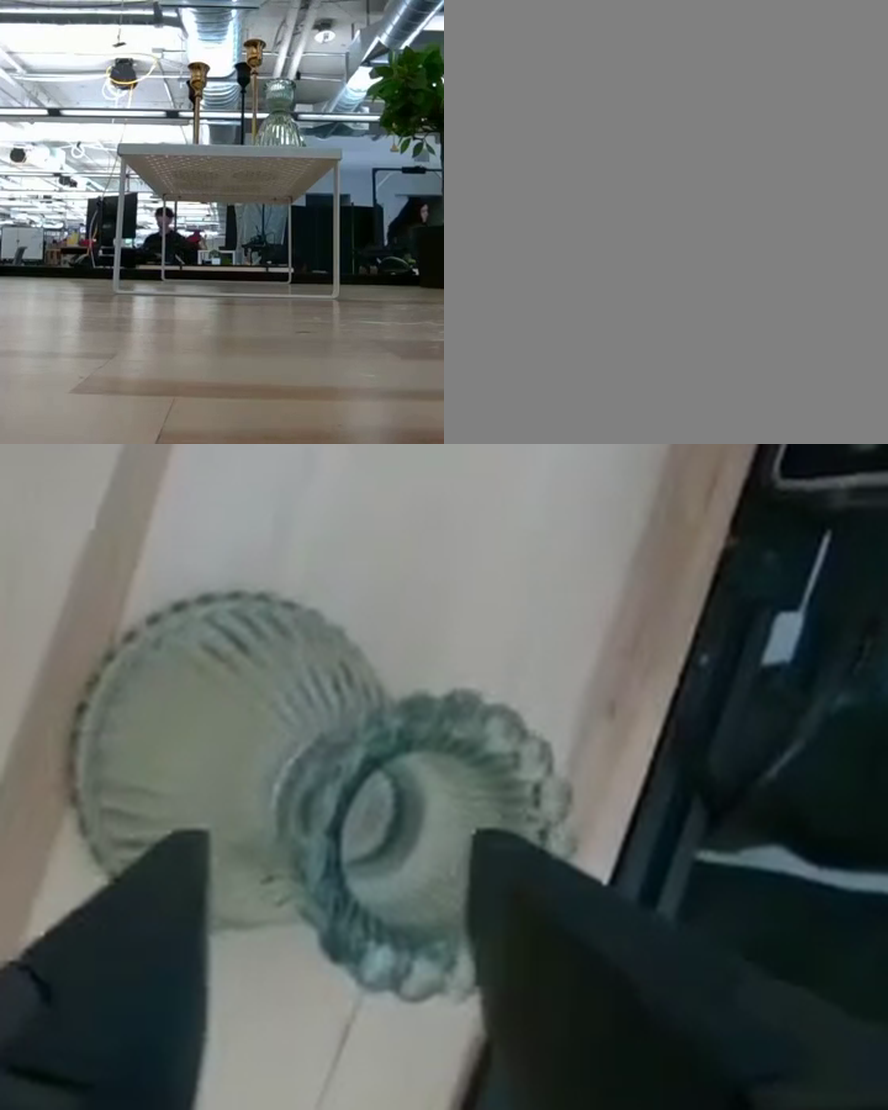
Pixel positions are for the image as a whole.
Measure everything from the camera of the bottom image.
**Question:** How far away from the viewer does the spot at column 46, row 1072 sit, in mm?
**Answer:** 57 millimetres

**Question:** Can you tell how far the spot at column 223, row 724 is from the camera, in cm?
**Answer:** 22.0 centimetres

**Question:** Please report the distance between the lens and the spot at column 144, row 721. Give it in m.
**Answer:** 0.211 metres

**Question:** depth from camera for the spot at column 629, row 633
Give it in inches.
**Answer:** 10.5 inches

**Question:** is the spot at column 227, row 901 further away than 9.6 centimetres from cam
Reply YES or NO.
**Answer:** YES

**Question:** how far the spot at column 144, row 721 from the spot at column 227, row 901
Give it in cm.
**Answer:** 4.5 centimetres

